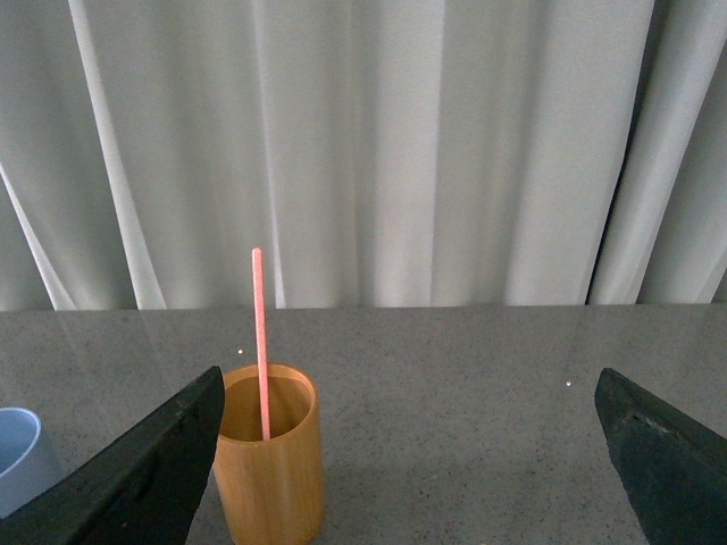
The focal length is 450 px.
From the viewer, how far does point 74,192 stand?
575mm

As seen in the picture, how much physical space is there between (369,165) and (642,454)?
1.696ft

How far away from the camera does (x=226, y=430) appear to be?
0.336 meters

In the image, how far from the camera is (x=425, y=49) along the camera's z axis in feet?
1.558

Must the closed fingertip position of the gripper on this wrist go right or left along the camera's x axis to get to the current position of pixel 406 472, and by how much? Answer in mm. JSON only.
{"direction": "right", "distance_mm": 30}

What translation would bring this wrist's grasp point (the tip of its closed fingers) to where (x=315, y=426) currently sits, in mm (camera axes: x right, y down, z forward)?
(-42, 80, 213)

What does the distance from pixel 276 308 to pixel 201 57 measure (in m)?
0.335

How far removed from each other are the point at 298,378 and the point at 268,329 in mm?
278

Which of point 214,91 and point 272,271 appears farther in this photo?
point 272,271

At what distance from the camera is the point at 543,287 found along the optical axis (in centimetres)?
64.1

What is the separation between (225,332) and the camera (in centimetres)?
60.0

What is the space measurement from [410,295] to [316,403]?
350mm

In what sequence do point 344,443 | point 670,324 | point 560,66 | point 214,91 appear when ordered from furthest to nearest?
1. point 670,324
2. point 214,91
3. point 560,66
4. point 344,443

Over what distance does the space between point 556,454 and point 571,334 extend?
0.210 meters

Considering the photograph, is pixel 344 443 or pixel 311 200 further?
pixel 311 200

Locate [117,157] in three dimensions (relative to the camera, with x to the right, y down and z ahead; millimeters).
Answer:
(-285, -140, 519)

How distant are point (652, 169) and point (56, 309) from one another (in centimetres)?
82.3

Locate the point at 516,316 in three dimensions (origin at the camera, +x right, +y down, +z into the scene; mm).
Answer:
(212, 53, 629)

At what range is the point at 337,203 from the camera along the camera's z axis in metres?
0.586

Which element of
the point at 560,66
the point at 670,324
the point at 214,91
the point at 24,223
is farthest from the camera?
the point at 670,324

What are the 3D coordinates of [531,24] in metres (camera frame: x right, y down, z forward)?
(0.182, -0.278, 0.490)

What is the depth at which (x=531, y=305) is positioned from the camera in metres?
0.648

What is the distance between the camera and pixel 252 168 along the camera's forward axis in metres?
0.578

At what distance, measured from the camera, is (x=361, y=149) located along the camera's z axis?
56.4 cm

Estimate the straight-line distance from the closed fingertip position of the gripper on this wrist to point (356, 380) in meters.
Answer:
0.428

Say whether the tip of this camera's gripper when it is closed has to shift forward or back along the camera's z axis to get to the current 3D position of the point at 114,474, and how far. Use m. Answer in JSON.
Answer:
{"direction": "back", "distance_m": 0.034}

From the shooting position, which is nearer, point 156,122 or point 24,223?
point 156,122
